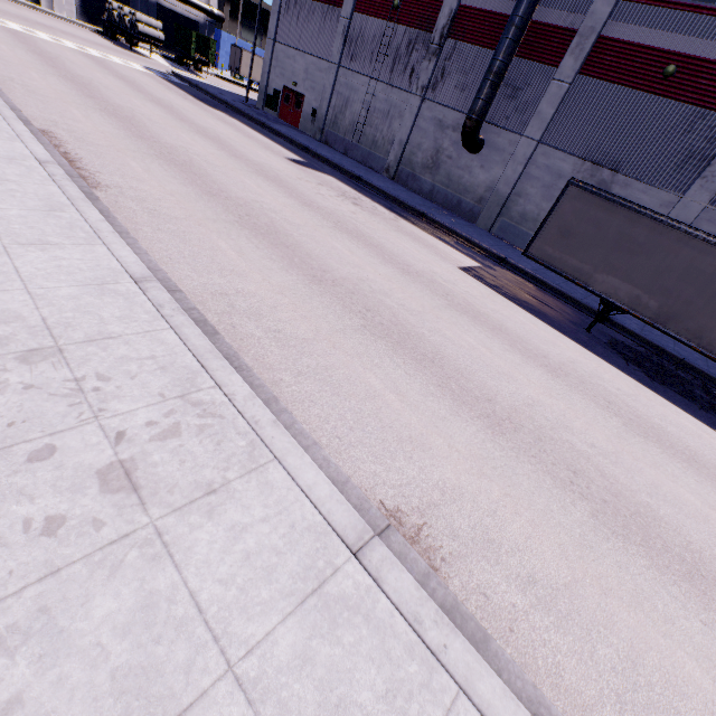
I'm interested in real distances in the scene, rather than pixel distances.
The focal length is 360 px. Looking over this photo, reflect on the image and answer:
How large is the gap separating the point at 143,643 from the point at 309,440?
2.42 metres

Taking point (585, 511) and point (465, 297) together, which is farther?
point (465, 297)

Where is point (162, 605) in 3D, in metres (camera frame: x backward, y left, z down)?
(-2.58, 1.41, 1.78)

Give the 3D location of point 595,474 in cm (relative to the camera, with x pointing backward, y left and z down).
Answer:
(-614, -408, 200)

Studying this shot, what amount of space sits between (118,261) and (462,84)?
2279cm

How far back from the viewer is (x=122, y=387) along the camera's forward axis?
3916mm

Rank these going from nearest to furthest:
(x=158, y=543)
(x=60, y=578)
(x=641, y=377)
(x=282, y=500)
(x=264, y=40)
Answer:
1. (x=60, y=578)
2. (x=158, y=543)
3. (x=282, y=500)
4. (x=641, y=377)
5. (x=264, y=40)

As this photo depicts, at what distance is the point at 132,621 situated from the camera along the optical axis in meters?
2.46

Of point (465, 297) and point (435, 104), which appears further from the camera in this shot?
point (435, 104)

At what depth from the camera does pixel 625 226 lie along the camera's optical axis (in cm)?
1143

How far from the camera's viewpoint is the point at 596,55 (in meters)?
16.6

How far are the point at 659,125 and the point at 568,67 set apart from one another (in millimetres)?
5065

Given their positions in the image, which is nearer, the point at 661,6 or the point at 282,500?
the point at 282,500

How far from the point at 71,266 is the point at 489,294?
11.2 metres

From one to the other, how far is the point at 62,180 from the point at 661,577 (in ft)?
40.3

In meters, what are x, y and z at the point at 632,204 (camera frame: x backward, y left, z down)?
(-11.23, -8.62, -4.83)

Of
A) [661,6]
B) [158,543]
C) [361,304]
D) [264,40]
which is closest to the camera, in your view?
[158,543]

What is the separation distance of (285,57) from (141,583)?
121 feet

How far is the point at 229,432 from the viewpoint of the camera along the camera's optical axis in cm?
394

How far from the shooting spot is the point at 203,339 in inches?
195

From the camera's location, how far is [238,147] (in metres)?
17.2

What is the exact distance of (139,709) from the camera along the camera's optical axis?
7.08 ft

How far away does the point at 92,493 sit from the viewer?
299cm
